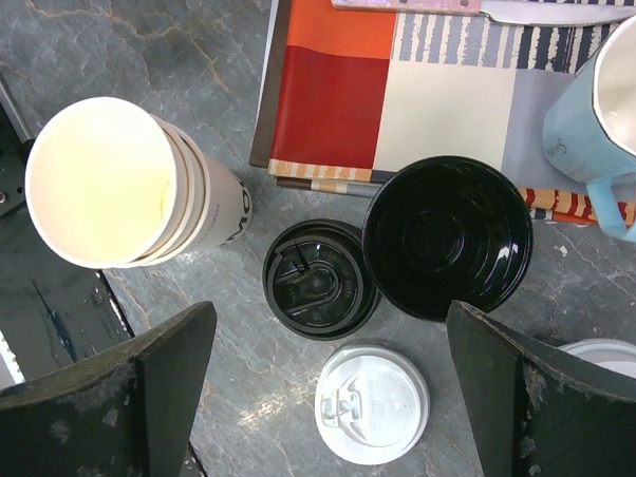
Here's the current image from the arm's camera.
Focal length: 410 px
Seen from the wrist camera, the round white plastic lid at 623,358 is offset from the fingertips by 15 cm right.
